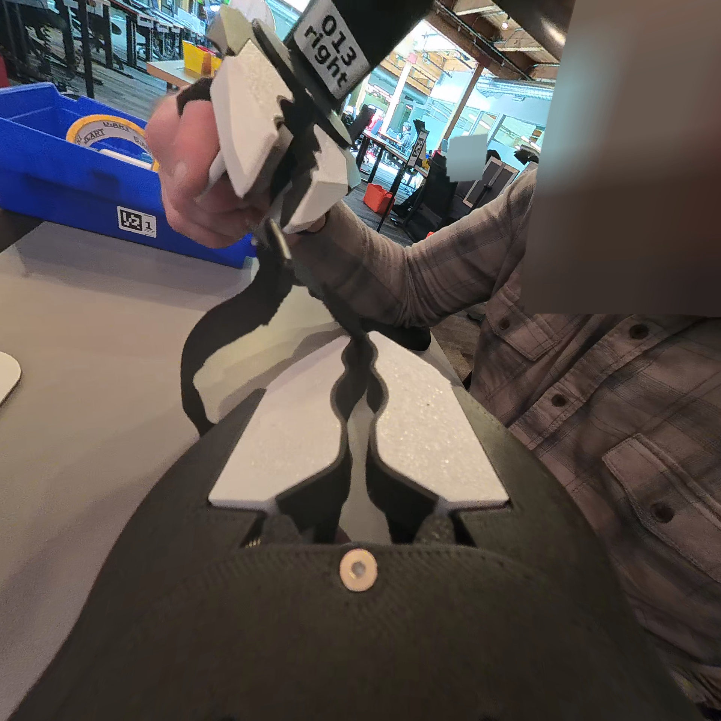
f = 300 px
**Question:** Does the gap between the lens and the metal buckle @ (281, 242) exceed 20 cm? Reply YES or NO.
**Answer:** NO

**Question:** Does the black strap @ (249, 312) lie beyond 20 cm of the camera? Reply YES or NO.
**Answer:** YES

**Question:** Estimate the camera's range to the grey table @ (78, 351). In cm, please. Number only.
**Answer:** 26.4

